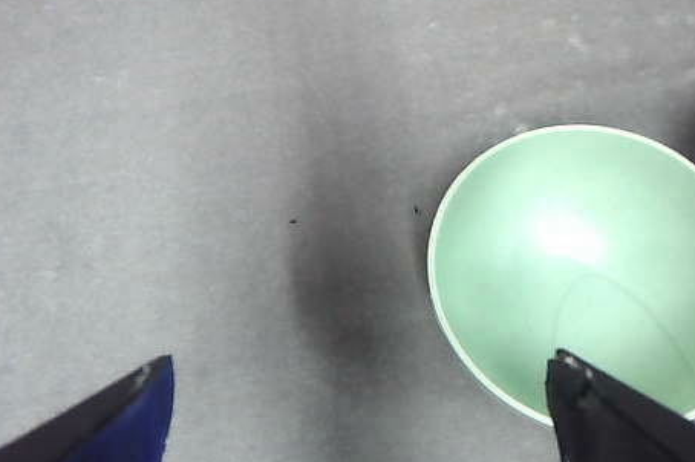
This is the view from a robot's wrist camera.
* **forward reach from fingertips to the green bowl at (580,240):** 249 mm
* **the green bowl L/R of the jaws:** right
